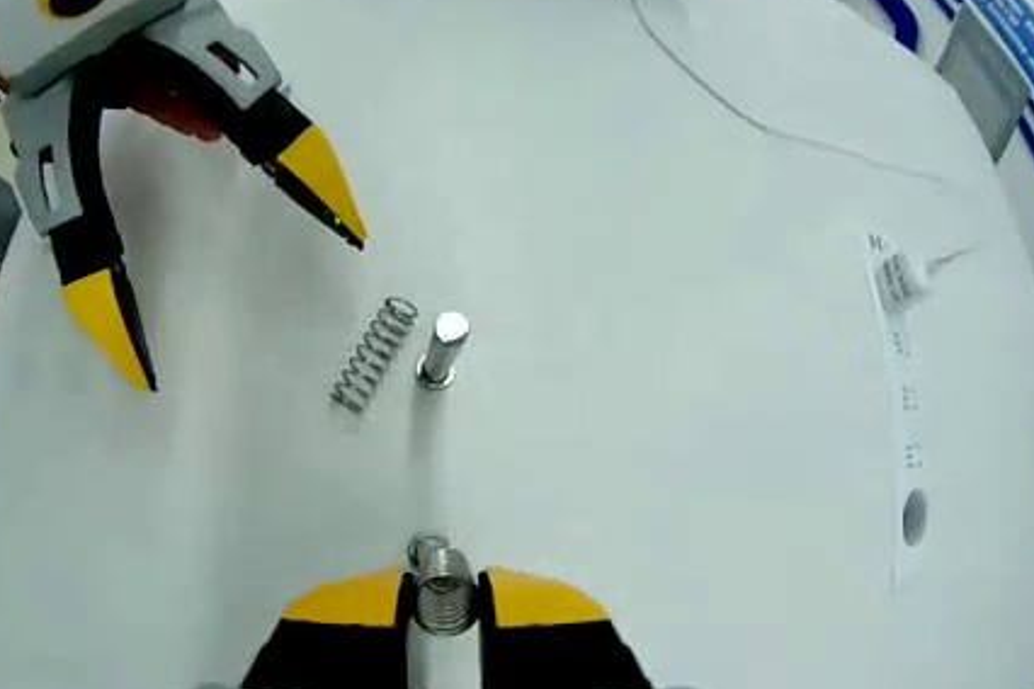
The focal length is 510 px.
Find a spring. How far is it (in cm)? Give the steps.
Pixel: (358, 379)
Edge pixels: (343, 407), (404, 299)
Size in pixels = sqrt((404 - 343)^2 + (407 - 299)^2) = 124 px
Physical size ≈ 5.5 cm
Distance from the camera = focal length * physical size / size in pixels = 510 * 5.5 / 124 = 22.6 cm
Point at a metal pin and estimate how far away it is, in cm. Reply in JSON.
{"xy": [450, 331], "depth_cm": 16.9}
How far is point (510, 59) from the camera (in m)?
0.297
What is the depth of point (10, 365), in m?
0.196
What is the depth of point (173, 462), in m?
0.195
